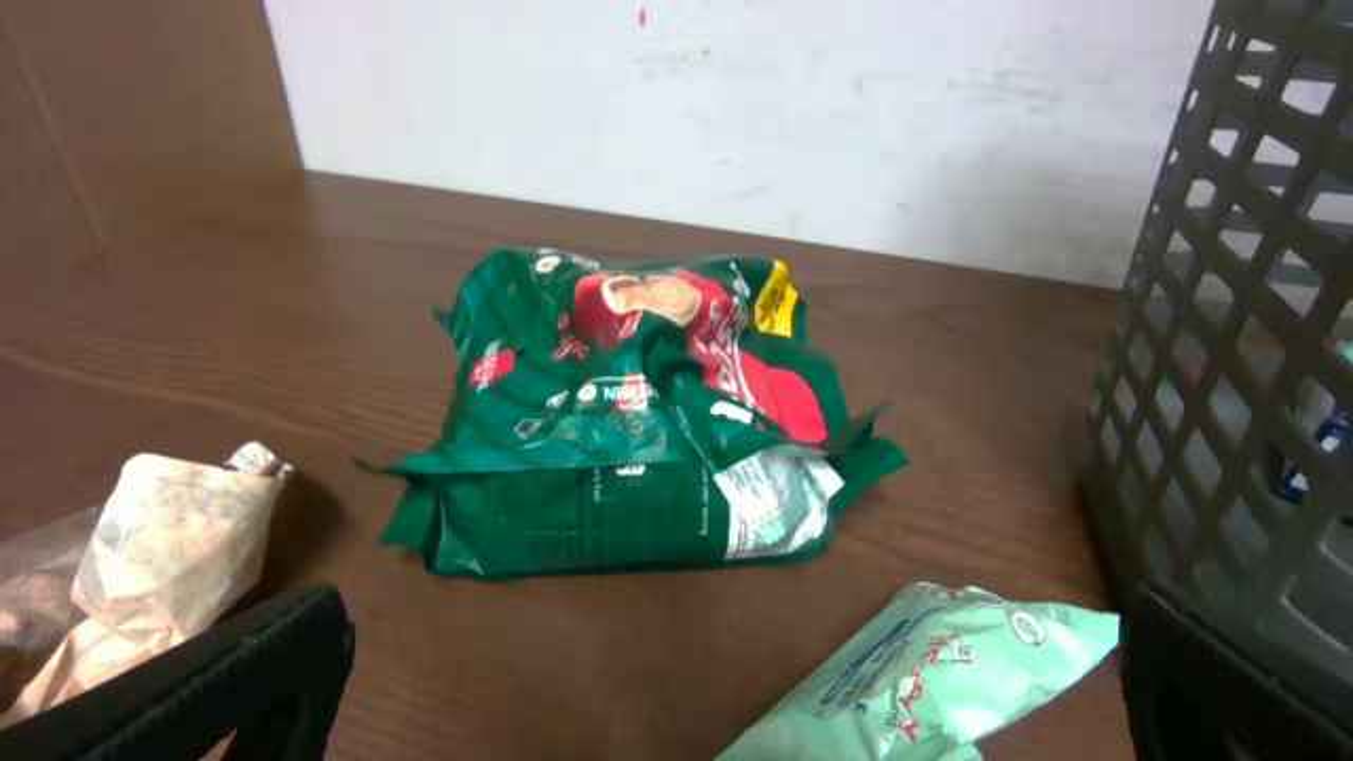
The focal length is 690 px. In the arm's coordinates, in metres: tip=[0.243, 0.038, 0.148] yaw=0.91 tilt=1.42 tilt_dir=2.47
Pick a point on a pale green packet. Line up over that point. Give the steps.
Pale green packet: pixel (960, 658)
Spot straight below the gripper: below the image
Gap right in the image ≈ 0.095 m
Gap up in the image ≈ 0.068 m
Image right, in the arm's axes = (cos(yaw), sin(yaw)) = (cos(0.91), sin(0.91)) = (0.614, 0.790)
Image up, in the arm's axes = (-sin(yaw), cos(yaw)) = (-0.790, 0.614)
Move = gap right × image right + gap up × image up = 0.095 × (0.614, 0.790) + 0.068 × (-0.790, 0.614) = (0.005, 0.117) m
Goal = tip + move = (0.243, 0.038) + (0.005, 0.117) = (0.248, 0.155) m
Length of the move = √(0.005² + 0.117²) = 0.117 m
Lined up to begin with (within 0.02 m)? 0.117 ≥ 0.02, so no
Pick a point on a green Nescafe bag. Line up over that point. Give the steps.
Green Nescafe bag: pixel (656, 444)
Spot straight below the gripper: below the image
Gap right in the image ≈ -0.004 m
Gap up in the image ≈ 0.153 m
Image right, in the arm's axes = (cos(yaw), sin(yaw)) = (cos(0.91), sin(0.91)) = (0.614, 0.790)
Image up, in the arm's axes = (-sin(yaw), cos(yaw)) = (-0.790, 0.614)
Move = gap right × image right + gap up × image up = -0.004 × (0.614, 0.790) + 0.153 × (-0.790, 0.614) = (-0.123, 0.091) m
Goal = tip + move = (0.243, 0.038) + (-0.123, 0.091) = (0.120, 0.129) m
Length of the move = √((-0.123)² + 0.091²) = 0.153 m
Lined up to begin with (within 0.02 m)? 0.153 ≥ 0.02, so no
